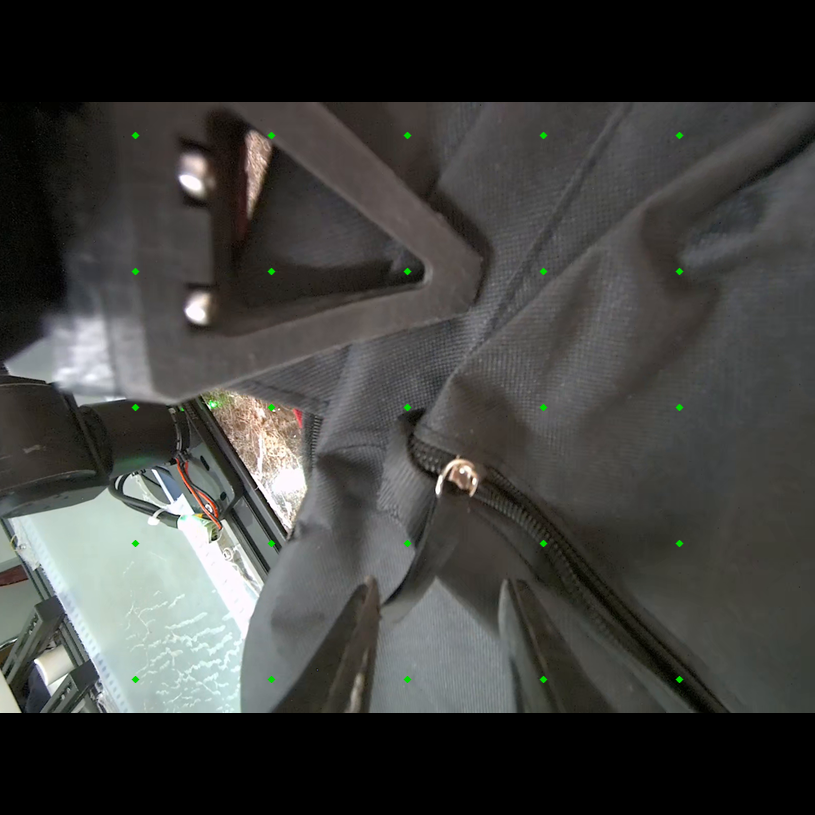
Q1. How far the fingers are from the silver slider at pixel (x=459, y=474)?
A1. 33 mm.

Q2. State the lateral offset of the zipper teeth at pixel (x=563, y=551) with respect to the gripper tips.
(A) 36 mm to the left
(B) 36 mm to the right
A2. B

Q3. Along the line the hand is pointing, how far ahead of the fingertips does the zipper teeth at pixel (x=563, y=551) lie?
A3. 11 mm.

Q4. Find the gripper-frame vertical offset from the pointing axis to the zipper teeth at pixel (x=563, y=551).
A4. 6 mm up.

